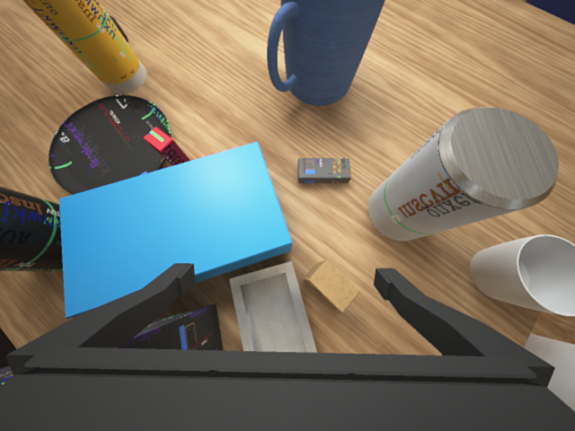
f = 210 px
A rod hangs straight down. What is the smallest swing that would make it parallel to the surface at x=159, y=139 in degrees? 90 degrees
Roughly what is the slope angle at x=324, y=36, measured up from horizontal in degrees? 88 degrees
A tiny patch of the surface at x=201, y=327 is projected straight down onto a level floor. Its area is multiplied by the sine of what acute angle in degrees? 0 degrees
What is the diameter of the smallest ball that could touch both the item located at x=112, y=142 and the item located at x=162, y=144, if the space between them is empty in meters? 0.006 m
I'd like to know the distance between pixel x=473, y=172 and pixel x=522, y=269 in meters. 0.182 m
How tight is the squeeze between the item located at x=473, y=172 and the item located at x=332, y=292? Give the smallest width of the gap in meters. 0.070 m
